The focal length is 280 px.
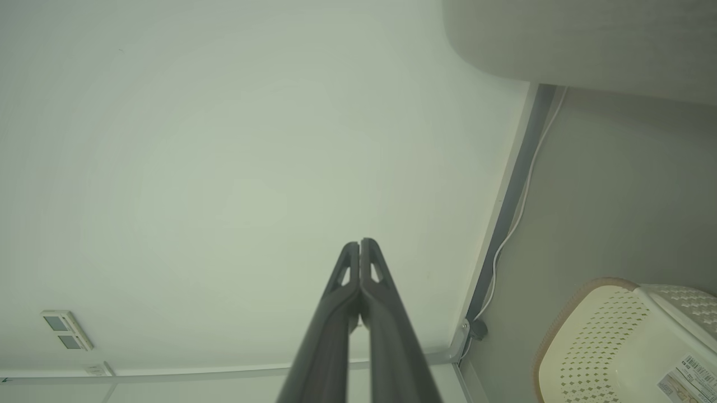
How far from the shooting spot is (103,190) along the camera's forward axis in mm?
620

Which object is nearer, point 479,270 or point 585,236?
point 585,236

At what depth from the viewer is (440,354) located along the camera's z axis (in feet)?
3.421

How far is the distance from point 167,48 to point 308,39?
0.267 metres

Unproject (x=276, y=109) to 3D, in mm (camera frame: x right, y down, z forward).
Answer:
(-171, -238, 587)

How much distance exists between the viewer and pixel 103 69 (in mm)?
506

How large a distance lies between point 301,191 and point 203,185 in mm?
227

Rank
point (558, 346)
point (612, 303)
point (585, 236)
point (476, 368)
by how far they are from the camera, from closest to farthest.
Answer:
point (612, 303), point (558, 346), point (585, 236), point (476, 368)

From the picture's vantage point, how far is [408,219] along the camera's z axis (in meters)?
0.765

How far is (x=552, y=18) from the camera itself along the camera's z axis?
20.1 cm

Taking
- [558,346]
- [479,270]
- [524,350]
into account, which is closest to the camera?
[558,346]

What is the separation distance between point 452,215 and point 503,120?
0.269 meters

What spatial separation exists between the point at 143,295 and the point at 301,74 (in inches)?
29.78

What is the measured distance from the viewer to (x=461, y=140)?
673 millimetres

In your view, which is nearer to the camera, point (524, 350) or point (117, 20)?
point (117, 20)

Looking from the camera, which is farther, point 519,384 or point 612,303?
point 519,384

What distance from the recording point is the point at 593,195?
53.6cm

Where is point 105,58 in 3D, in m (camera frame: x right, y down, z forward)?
(-0.476, -0.308, 0.498)

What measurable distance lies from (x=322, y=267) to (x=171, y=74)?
22.53 inches

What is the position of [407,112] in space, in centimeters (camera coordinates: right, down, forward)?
(11.6, -24.7, 62.5)

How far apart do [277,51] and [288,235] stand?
1.402 feet

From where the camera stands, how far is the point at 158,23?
484 mm

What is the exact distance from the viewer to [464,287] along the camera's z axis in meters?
0.926
